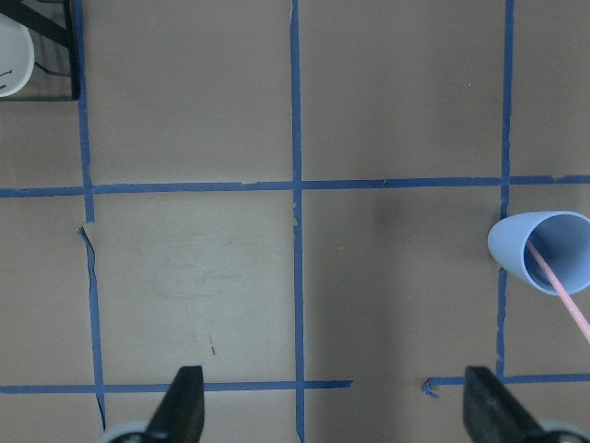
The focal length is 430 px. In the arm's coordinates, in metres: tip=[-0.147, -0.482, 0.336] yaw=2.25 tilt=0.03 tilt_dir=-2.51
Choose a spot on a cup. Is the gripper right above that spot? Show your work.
Cup: at (558, 233)
Going straight down, the gripper lands at: (308, 249)
Error right in the picture ≈ 0.265 m
Error up in the picture ≈ 0.020 m
Picture right, in the arm's axes = (cos(yaw), sin(yaw)) = (cos(2.25), sin(2.25)) = (-0.628, 0.778)
Picture up, in the arm's axes = (-sin(yaw), cos(yaw)) = (-0.778, -0.628)
Move = error right × picture right + error up × picture up = 0.265 × (-0.628, 0.778) + 0.020 × (-0.778, -0.628) = (-0.182, 0.194) m
Goal = tip + move = (-0.147, -0.482) + (-0.182, 0.194) = (-0.329, -0.288) m
Length of the move = √((-0.182)² + 0.194²) = 0.266 m
Lined up (within 0.02 m)? 0.266 ≥ 0.02, so no
